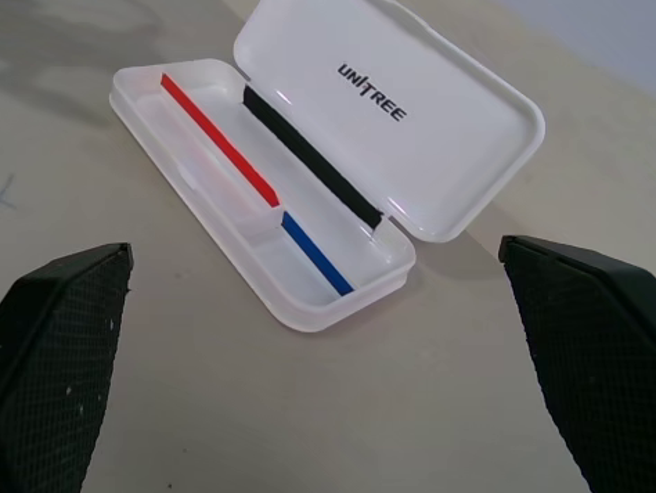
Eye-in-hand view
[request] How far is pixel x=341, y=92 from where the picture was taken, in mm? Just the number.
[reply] 313
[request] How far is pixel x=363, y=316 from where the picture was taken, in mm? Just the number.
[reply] 257
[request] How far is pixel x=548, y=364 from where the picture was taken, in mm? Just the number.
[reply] 90
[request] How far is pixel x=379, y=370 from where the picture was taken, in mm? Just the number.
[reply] 239
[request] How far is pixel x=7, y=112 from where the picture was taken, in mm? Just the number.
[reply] 270
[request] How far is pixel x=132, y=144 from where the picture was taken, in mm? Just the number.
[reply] 289
